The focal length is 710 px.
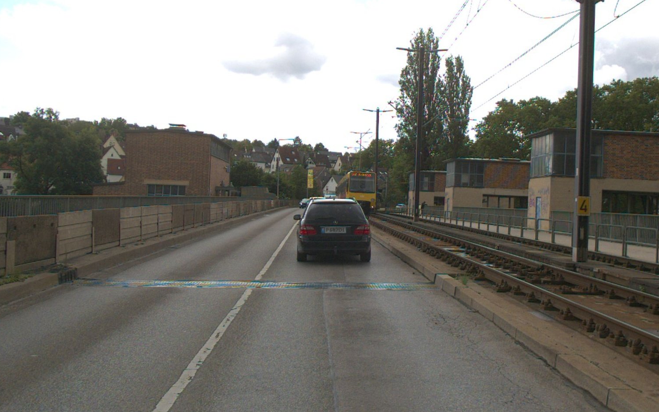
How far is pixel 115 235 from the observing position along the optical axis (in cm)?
1692

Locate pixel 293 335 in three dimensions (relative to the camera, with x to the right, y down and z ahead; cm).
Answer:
(-39, 135, 777)

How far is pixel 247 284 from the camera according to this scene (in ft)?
40.0

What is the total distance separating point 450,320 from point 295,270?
6.12m

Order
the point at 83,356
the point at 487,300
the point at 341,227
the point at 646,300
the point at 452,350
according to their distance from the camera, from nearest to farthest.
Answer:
the point at 83,356 → the point at 452,350 → the point at 487,300 → the point at 646,300 → the point at 341,227

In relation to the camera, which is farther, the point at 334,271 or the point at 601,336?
the point at 334,271

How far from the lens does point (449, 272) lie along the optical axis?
1304 centimetres

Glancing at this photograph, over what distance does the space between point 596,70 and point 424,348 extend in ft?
32.8

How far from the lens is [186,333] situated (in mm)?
7617

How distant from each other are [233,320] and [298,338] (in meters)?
1.19

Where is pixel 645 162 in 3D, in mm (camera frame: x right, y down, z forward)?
(17234, -2241, 38089)

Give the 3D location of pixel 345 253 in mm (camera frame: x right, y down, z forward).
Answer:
(364, 1003, 15850)

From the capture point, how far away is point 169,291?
428 inches

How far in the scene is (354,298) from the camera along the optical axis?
10551mm

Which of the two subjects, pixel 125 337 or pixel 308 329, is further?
pixel 308 329

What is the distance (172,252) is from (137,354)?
12327 millimetres

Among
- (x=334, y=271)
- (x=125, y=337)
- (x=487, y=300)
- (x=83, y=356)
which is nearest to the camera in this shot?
(x=83, y=356)

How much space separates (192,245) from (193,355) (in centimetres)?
1473

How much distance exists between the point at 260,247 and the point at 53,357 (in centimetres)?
1464

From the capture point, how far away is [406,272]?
14350 millimetres

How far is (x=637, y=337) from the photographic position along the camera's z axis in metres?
6.89

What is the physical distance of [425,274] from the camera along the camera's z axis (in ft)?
45.1

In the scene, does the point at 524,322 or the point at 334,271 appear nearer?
the point at 524,322
